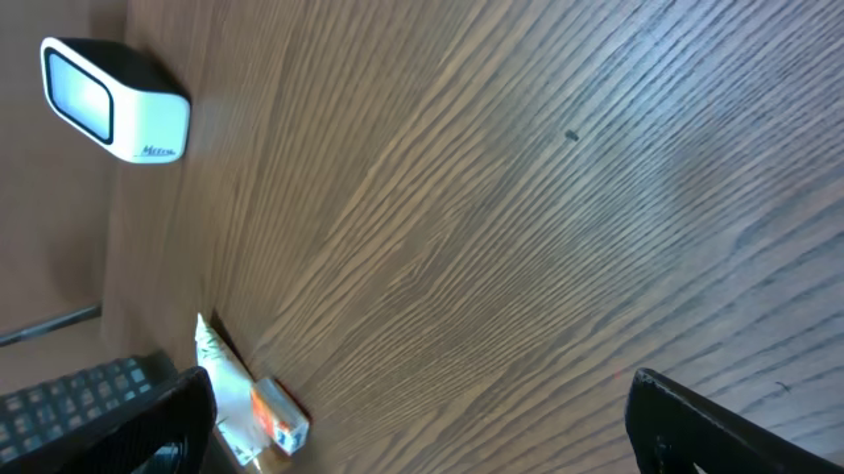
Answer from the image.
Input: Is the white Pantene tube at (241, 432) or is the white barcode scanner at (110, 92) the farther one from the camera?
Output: I think the white Pantene tube.
